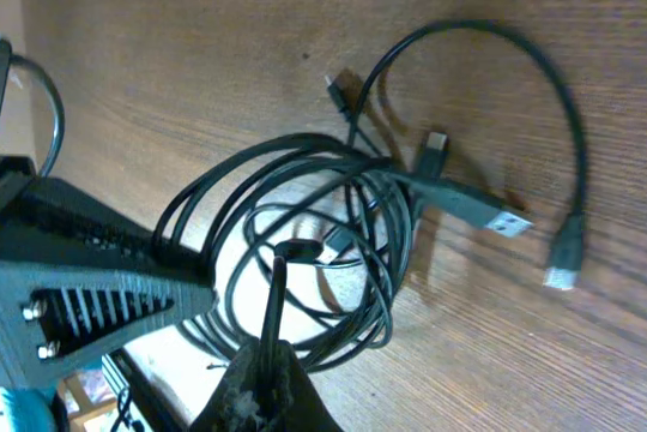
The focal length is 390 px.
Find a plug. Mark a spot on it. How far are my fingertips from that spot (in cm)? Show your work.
Where the fingertips would meet: at (270, 357), depth ≈ 9.5 cm
Plug: at (566, 253), depth ≈ 14.9 cm
Forward = object depth - fingertip depth = 14.9 - 9.5 = 5.4 cm
Right of the fingertips ≈ 11.5 cm
Down from the fingertips ≈ -2.0 cm
Straight-line distance = sqrt(forward^2 + right^2 + down^2) = sqrt(5.4^2 + 11.5^2 + (-2.0)^2) = 12.9 cm
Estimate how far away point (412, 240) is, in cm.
19.6
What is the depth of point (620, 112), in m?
0.13
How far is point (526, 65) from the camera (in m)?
0.15
